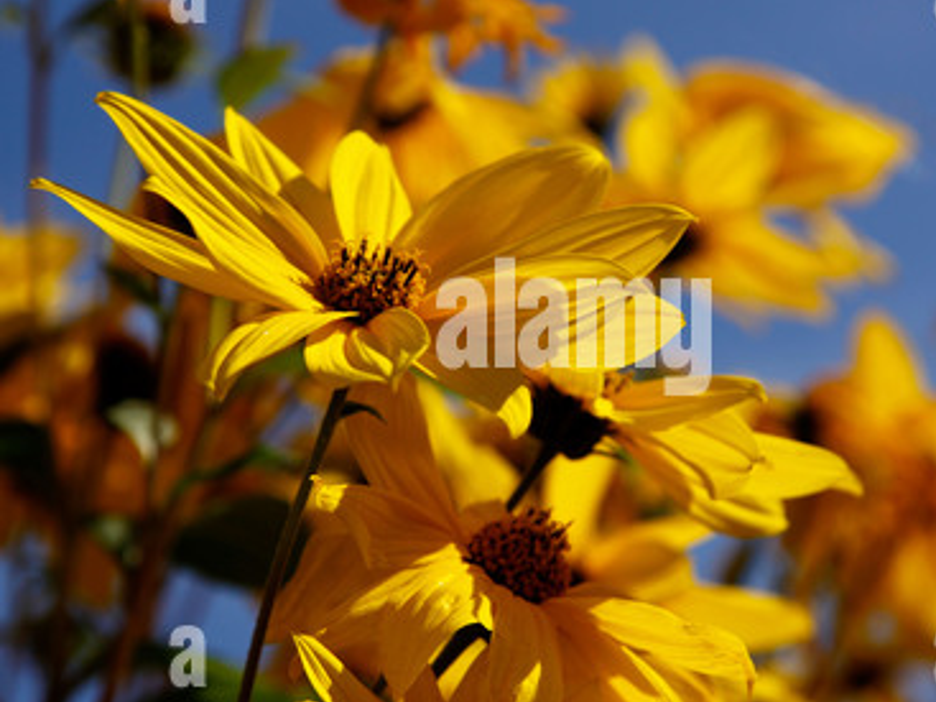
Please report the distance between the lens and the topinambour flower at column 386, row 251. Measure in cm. 25.3 centimeters.
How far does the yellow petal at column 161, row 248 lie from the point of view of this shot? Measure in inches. 9.0 inches.
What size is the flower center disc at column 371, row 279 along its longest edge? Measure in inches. 0.6 inches.
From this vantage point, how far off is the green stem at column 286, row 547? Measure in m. 0.220 meters.
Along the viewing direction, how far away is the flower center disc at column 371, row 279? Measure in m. 0.249 meters.
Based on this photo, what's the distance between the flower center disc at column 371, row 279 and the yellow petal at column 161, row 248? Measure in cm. 3.0 centimeters.
